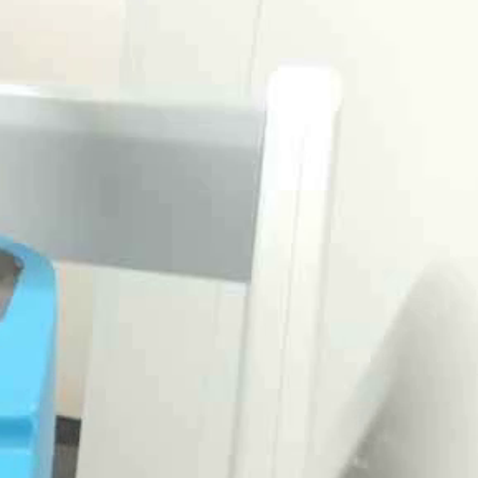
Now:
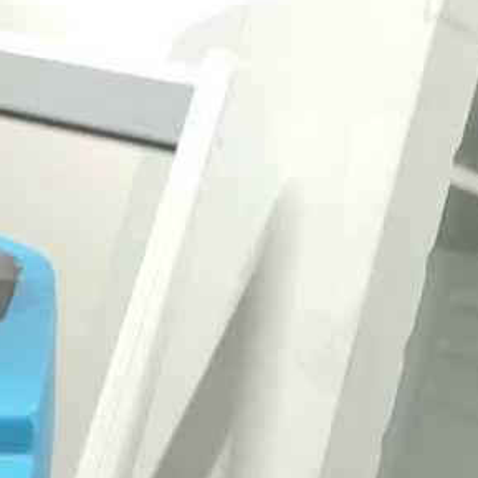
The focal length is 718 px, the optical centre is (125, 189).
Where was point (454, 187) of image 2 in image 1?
out of view
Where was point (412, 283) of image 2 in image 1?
out of view
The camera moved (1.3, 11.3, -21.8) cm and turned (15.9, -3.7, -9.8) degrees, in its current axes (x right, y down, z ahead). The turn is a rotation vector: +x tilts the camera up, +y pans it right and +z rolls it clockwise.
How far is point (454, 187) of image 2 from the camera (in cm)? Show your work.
Match in image 1: out of view, so can't triangulate
Estimated depth ≈ 39.3 cm
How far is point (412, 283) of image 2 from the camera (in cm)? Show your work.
Match in image 1: out of view, so can't triangulate
Estimated depth ≈ 35.7 cm
